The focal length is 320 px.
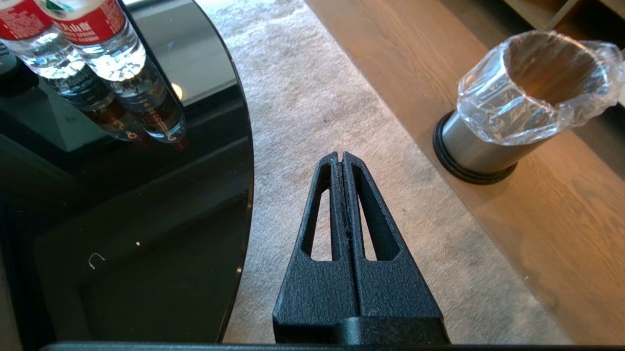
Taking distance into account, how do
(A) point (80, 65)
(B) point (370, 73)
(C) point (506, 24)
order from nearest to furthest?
(A) point (80, 65)
(B) point (370, 73)
(C) point (506, 24)

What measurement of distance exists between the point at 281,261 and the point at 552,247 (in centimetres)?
66.7

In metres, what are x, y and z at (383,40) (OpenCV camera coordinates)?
(0.233, -0.466, 1.030)

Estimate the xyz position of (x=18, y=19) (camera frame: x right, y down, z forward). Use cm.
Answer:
(-28.5, -16.1, 30.9)

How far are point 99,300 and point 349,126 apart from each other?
72.1 centimetres

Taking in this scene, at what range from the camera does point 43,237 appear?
0.310m

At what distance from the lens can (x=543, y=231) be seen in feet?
2.618

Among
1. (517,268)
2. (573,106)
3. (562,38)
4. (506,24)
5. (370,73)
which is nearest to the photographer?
(573,106)

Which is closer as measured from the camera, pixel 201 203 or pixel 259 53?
pixel 201 203

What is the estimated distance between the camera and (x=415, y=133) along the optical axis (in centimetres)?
89.5

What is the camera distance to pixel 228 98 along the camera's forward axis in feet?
1.225

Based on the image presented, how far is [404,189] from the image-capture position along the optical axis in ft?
2.704

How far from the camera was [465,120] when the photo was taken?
0.635 m

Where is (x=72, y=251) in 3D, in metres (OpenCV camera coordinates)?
(-0.230, 0.065, 0.305)

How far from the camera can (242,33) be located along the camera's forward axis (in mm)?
1009

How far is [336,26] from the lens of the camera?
1043 millimetres

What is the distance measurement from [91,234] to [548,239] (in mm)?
942

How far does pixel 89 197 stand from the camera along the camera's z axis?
32.5 centimetres

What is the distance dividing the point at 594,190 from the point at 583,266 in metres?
0.223

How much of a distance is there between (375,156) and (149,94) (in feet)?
1.987

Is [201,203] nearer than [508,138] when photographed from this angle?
Yes

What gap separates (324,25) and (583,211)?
0.919 metres

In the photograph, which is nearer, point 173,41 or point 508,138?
point 173,41
